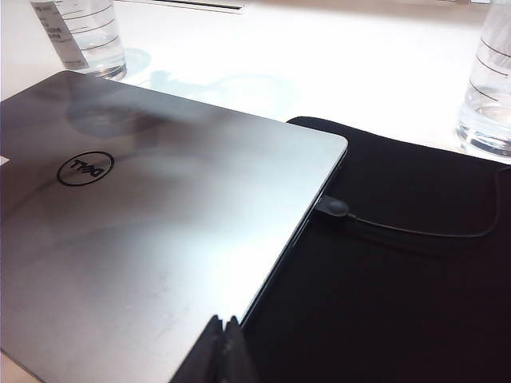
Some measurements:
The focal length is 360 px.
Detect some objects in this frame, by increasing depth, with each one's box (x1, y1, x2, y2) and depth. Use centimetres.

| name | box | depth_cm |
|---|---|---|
| black desk mat | [244, 117, 511, 383] | 19.3 |
| silver Dell laptop | [0, 72, 347, 383] | 22.3 |
| black USB cable | [315, 166, 511, 239] | 23.2 |
| clear water bottle | [458, 0, 511, 162] | 27.0 |
| clear water bottle | [30, 0, 126, 80] | 36.9 |

